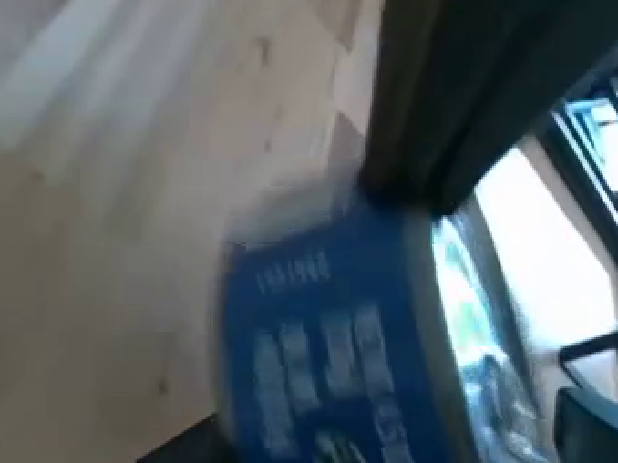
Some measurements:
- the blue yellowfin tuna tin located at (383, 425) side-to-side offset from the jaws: 0.009 metres left
